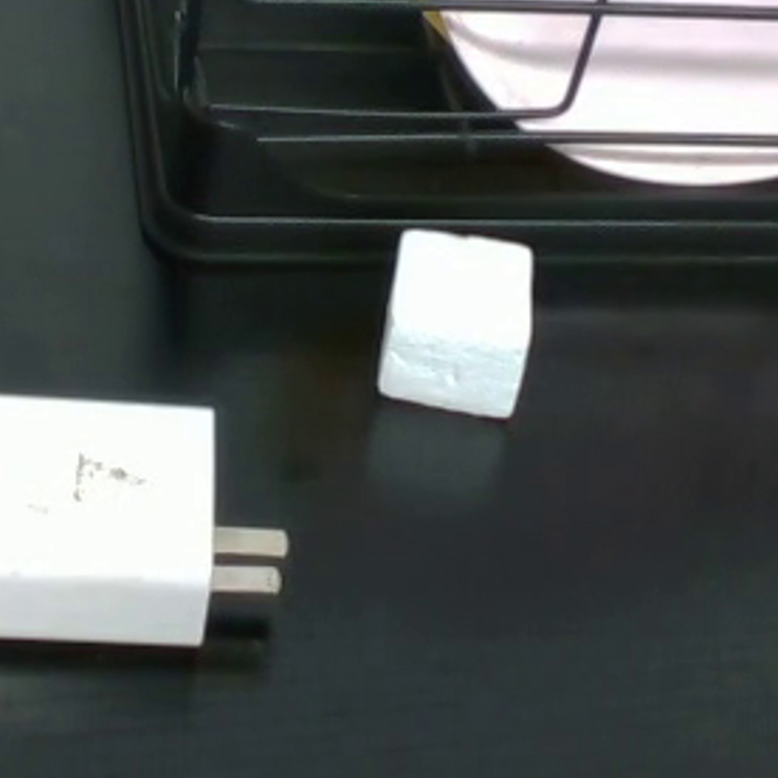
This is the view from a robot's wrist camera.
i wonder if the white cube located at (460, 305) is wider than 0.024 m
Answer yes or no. yes
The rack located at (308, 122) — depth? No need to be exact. Somewhere near 49 cm.
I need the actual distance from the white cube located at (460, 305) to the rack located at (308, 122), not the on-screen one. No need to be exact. Close to 9 cm.
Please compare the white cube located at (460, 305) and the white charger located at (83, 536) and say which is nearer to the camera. Looks like the white charger.
